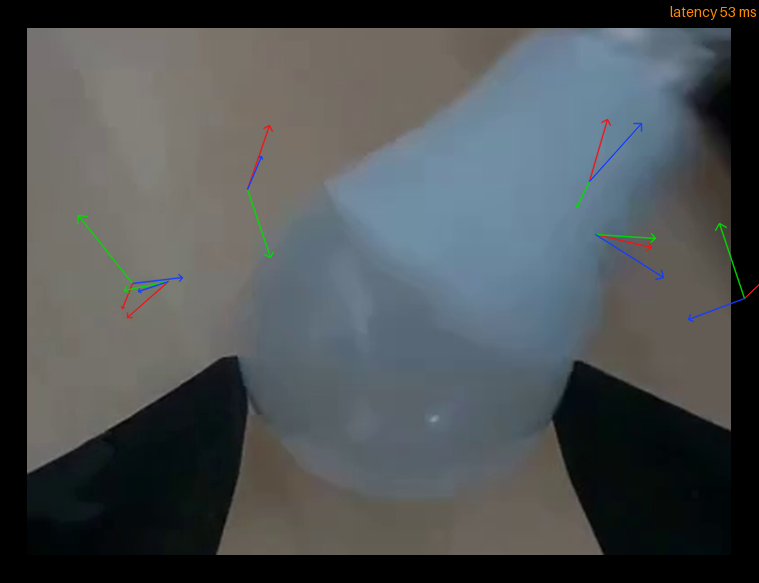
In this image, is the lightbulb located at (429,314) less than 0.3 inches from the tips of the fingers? nope
